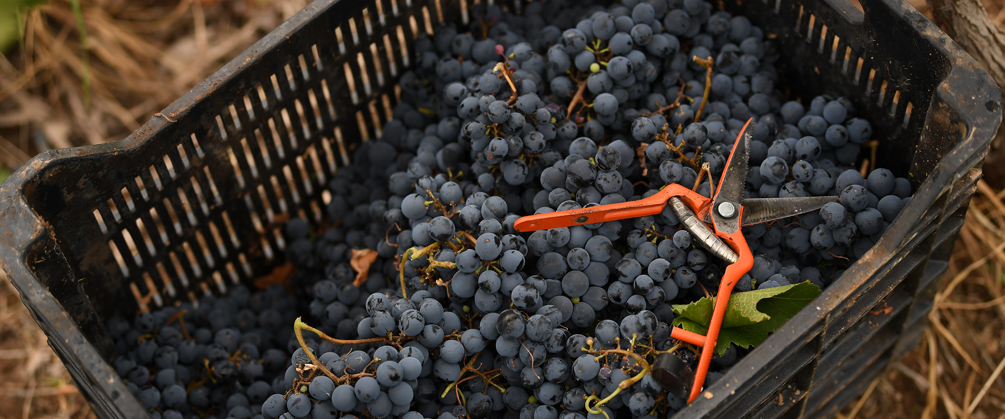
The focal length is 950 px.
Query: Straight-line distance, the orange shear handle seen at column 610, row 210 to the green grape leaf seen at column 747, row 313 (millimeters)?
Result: around 103 millimeters
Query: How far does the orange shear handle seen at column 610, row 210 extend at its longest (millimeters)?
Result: around 122 millimeters
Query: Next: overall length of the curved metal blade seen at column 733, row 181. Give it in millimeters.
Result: around 73 millimeters
